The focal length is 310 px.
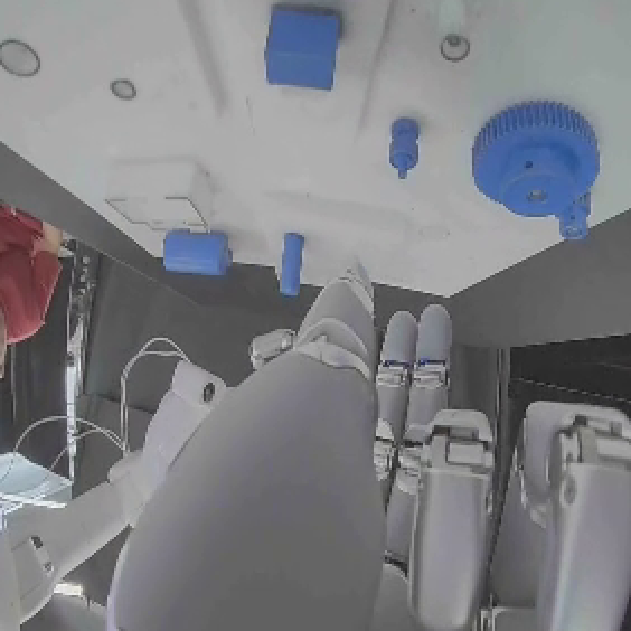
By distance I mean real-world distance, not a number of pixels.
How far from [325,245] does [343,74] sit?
0.171 m

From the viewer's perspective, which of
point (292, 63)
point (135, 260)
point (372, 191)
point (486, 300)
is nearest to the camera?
point (292, 63)

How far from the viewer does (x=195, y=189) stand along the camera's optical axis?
0.194 m

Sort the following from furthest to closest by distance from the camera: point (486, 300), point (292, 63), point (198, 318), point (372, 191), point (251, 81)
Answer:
point (198, 318) → point (486, 300) → point (372, 191) → point (251, 81) → point (292, 63)

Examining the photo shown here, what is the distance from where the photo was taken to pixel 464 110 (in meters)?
0.117

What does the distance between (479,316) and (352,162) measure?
13.09 inches

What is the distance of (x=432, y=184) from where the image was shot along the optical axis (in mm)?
171

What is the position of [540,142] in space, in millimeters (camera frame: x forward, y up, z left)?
(103, 62, -93)

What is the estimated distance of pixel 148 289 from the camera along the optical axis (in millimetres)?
1346

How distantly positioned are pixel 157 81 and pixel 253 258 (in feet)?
0.786

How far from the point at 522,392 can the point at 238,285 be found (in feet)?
2.879

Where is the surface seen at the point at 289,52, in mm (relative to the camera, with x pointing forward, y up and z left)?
(85, 67, 8)

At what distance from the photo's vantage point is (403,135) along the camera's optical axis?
0.131 m

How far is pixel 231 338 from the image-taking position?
1077mm

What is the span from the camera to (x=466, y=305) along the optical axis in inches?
15.04

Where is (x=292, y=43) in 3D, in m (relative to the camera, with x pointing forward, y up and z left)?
(0.086, 0.070, 0.007)

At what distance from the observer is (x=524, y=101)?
10.2cm

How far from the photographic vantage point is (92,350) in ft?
4.525

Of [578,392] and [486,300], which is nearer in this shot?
[486,300]

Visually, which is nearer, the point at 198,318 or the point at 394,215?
the point at 394,215

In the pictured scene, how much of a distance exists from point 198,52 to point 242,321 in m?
0.987

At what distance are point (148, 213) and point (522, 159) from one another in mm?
239

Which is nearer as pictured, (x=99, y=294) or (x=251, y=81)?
(x=251, y=81)
